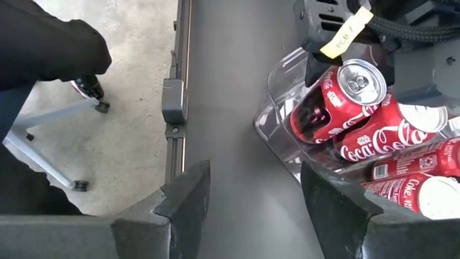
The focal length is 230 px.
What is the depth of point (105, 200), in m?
1.027
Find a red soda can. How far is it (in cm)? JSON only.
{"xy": [432, 159], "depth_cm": 24.1}
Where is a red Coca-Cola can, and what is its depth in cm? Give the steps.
Location: (403, 125)
Opposite edges: (382, 102), (397, 149)
Size in the image = √((397 - 382)² + (149 - 102)²) = 49 px
Real size ≈ 5.3 cm
Distance from the camera = focal length × real size / size in the image = 230 × 5.3 / 49 = 24.9 cm
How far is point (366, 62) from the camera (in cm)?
24.8
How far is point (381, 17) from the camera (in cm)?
19.0
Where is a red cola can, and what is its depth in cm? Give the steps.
Location: (346, 96)
Opposite edges: (291, 125), (381, 74)
Size in the image = √((381 - 291)² + (125 - 74)²) = 103 px
Real size ≈ 11.8 cm
Distance from the camera = focal length × real size / size in the image = 230 × 11.8 / 103 = 26.3 cm
